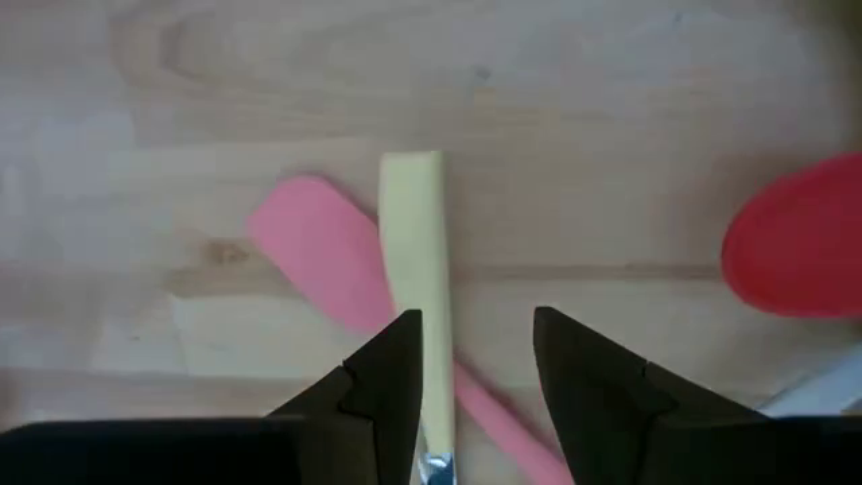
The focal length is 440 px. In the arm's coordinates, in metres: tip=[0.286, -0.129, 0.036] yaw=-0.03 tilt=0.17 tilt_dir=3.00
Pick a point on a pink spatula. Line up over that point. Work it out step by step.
Pink spatula: at (323, 256)
Going straight down, the gripper lands at: (485, 265)
Gap right in the image ≈ -0.056 m
Gap up in the image ≈ 0.001 m
Image right, in the arm's axes = (cos(yaw), sin(yaw)) = (cos(-0.03), sin(-0.03)) = (1.000, -0.030)
Image up, in the arm's axes = (-sin(yaw), cos(yaw)) = (0.030, 1.000)
Move = gap right * image right + gap up * image up = -0.056 * (1.000, -0.030) + 0.001 * (0.030, 1.000) = (-0.056, 0.003) m
New position = tip + move = (0.286, -0.129) + (-0.056, 0.003) = (0.230, -0.126) m
Length of the move = sqrt((-0.056)^2 + 0.003^2) = 0.056 m
Lined up before the move (within 0.02 m)? 0.056 >= 0.02, so no
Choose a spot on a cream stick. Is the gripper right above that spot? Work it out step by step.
Cream stick: at (412, 243)
Going straight down, the gripper lands at: (485, 265)
Gap right in the image ≈ -0.022 m
Gap up in the image ≈ 0.010 m
Image right, in the arm's axes = (cos(yaw), sin(yaw)) = (cos(-0.03), sin(-0.03)) = (1.000, -0.030)
Image up, in the arm's axes = (-sin(yaw), cos(yaw)) = (0.030, 1.000)
Move = gap right * image right + gap up * image up = -0.022 * (1.000, -0.030) + 0.010 * (0.030, 1.000) = (-0.022, 0.011) m
New position = tip + move = (0.286, -0.129) + (-0.022, 0.011) = (0.264, -0.118) m
Length of the move = sqrt((-0.022)^2 + 0.011^2) = 0.025 m
Lined up (within 0.02 m)? 0.025 >= 0.02, so no
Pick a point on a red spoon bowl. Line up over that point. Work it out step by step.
Red spoon bowl: at (795, 236)
Going straight down, the gripper lands at: (485, 265)
Gap right in the image ≈ 0.076 m
Gap up in the image ≈ 0.021 m
Image right, in the arm's axes = (cos(yaw), sin(yaw)) = (cos(-0.03), sin(-0.03)) = (1.000, -0.030)
Image up, in the arm's axes = (-sin(yaw), cos(yaw)) = (0.030, 1.000)
Move = gap right * image right + gap up * image up = 0.076 * (1.000, -0.030) + 0.021 * (0.030, 1.000) = (0.077, 0.019) m
New position = tip + move = (0.286, -0.129) + (0.077, 0.019) = (0.363, -0.110) m
Length of the move = sqrt(0.077^2 + 0.019^2) = 0.079 m
Lined up before the move (within 0.02 m)? 0.079 >= 0.02, so no
